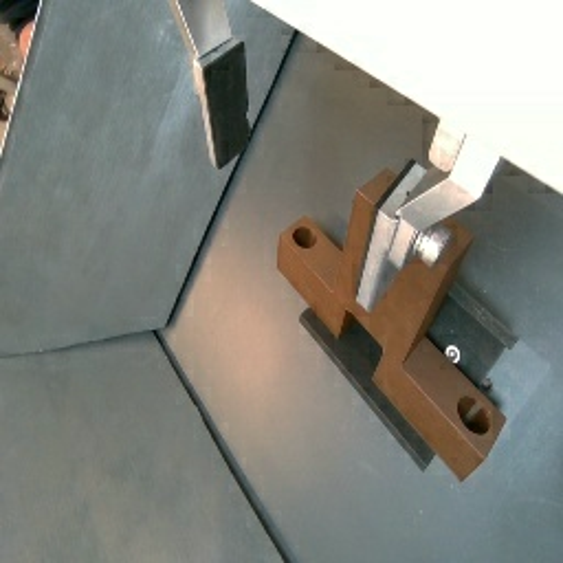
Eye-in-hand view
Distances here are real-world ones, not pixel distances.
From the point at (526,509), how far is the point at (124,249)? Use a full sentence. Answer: The distance separating the point at (526,509) and the point at (124,249) is roughly 0.392 m.
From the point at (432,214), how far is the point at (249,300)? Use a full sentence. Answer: The distance separating the point at (432,214) and the point at (249,300) is roughly 0.265 m.
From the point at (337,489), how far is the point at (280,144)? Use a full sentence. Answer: The distance separating the point at (337,489) and the point at (280,144) is roughly 0.246 m.
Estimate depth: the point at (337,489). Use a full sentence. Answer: As far as I can tell, the point at (337,489) is 0.293 m from the camera.
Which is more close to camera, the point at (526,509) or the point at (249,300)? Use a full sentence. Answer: Measured from the camera, the closer of the point at (526,509) and the point at (249,300) is the point at (526,509).
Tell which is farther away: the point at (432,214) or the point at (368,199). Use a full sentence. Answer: Of the point at (432,214) and the point at (368,199), the one with the larger depth is the point at (368,199).
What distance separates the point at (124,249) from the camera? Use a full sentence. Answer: The camera sees the point at (124,249) at a depth of 0.379 m.
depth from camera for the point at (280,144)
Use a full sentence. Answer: From where the picture was taken, the point at (280,144) is about 0.342 m away.
